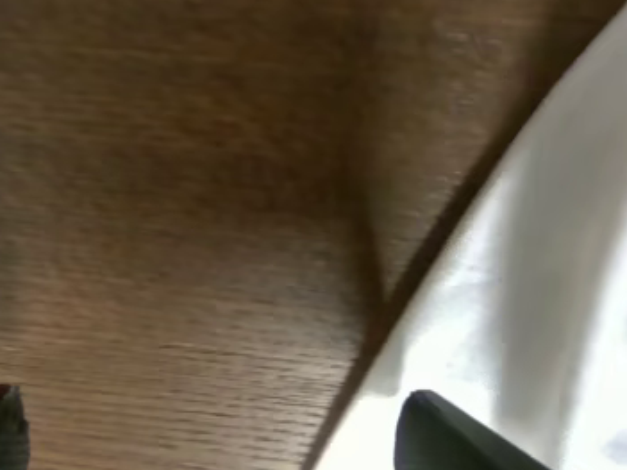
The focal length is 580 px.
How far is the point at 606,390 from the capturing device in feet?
0.370

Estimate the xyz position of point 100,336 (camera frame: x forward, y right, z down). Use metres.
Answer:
(0.104, -0.040, 0.019)

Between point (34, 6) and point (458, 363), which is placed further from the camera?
point (458, 363)

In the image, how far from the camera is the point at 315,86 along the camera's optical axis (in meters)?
0.094

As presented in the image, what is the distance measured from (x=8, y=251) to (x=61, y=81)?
0.032m

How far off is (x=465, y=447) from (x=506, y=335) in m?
0.036

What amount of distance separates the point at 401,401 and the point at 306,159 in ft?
0.158

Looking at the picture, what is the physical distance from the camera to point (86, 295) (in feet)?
0.332

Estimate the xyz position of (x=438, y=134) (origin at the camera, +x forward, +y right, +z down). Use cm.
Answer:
(9.9, 2.0, -1.6)

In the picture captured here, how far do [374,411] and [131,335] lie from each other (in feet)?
0.155

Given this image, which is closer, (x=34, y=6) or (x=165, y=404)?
(x=34, y=6)

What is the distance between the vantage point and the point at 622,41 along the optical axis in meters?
0.095

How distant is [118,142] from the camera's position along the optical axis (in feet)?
0.305

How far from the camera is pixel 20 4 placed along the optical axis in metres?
0.084

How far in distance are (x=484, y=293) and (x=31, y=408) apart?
87mm

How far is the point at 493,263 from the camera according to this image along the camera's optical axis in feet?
0.342

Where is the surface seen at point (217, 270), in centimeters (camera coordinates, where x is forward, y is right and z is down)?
(10.2, -1.7, 0.6)

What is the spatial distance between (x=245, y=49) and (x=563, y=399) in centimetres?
8.3

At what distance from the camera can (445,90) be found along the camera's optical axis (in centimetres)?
9.7

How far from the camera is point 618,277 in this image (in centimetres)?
10.6
